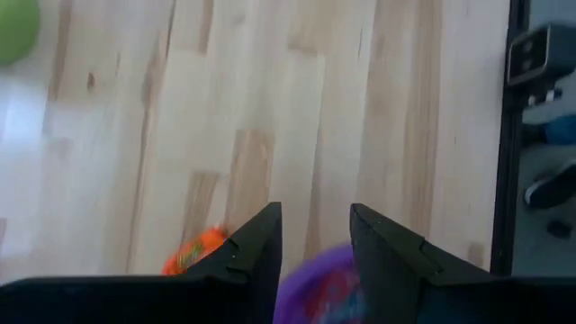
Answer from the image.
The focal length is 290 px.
What lateral offset do the fingertips have to make up to be aligned with the orange candy seen at (194,252)? Measure in millimetres.
Answer: Left 107 mm
Project the fingertip-to-orange candy seen at (194,252) vector onto the approach axis: how long is it? Measure in millimetres.
Answer: 147 mm
Camera frame question: should the TCP go up or down to point at the orange candy seen at (194,252)?
Answer: Down
